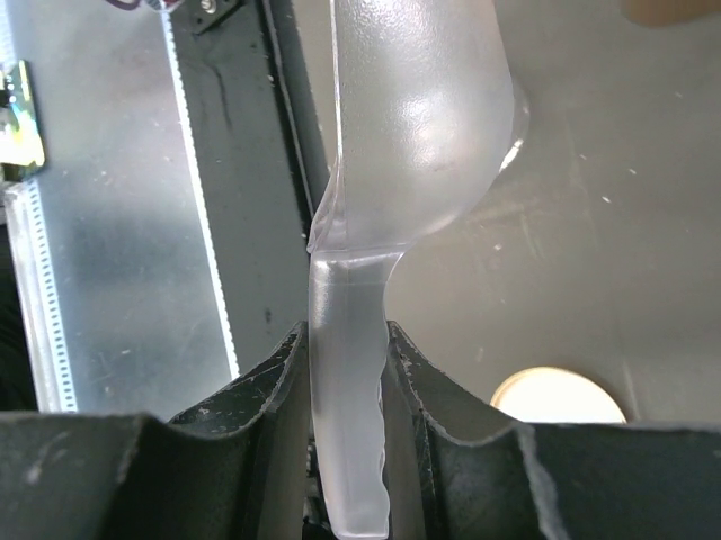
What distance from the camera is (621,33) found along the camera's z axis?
0.259 metres

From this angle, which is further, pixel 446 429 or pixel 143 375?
pixel 143 375

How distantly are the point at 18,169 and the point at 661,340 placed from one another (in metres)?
0.836

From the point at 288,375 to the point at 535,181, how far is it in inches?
9.72

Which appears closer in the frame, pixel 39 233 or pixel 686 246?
pixel 686 246

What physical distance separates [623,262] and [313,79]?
282mm

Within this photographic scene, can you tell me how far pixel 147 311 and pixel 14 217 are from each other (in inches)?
14.96

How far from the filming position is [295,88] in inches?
15.51

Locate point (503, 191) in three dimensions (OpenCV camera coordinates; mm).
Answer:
(98, -56, 302)

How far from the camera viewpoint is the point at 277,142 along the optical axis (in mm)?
402

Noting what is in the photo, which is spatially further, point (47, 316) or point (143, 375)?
point (47, 316)

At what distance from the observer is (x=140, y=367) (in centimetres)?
53.5

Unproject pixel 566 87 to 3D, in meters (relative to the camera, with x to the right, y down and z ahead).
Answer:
(0.130, -0.118, 0.277)

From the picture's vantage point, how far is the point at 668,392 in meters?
0.258

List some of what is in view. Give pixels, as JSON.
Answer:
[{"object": "clear plastic scoop", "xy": [417, 124]}]

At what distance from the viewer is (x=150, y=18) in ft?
1.604

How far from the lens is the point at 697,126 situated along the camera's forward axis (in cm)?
24.3

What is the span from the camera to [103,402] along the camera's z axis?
58.3 centimetres
